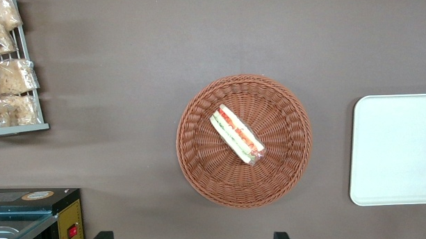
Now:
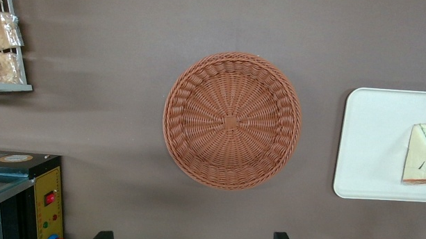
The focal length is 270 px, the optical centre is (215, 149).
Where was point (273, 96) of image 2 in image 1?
[281, 112]
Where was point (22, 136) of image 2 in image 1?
[42, 173]
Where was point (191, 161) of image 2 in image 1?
[207, 183]
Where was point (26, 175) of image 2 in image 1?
[50, 211]
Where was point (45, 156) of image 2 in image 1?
[65, 190]
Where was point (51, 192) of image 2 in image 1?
[73, 225]
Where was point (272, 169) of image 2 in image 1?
[288, 183]
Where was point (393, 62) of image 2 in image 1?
[396, 68]
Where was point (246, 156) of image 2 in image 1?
[260, 173]
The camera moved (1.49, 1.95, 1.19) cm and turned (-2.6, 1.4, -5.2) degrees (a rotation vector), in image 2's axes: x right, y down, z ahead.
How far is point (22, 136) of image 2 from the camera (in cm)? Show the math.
Same point in image 1: (42, 173)
Lens distortion: small
Without the rotation = (42, 173) rotated by (2.6, -1.4, 5.2) degrees = (32, 145)
Parallax in x = 32 − 22 = 10 px
Pixels from centre = 32 − 215 = -183 px
Depth = (focal length × move right − pixels from centre × move ahead) ÷ parallax = (270 × 1.49 − (-183) × 1.19) ÷ 10 = (402.3 − (-217.77)) ÷ 10 = 620.07 ÷ 10 = 62.0 cm
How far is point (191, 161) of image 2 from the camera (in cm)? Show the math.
Same point in image 1: (207, 183)
Lens distortion: small
Without the rotation = (207, 183) rotated by (2.6, -1.4, 5.2) degrees = (198, 170)
Parallax in y = 170 − 161 = 9 px, too small to triangulate
Depth by eye ≈ 60.9 cm
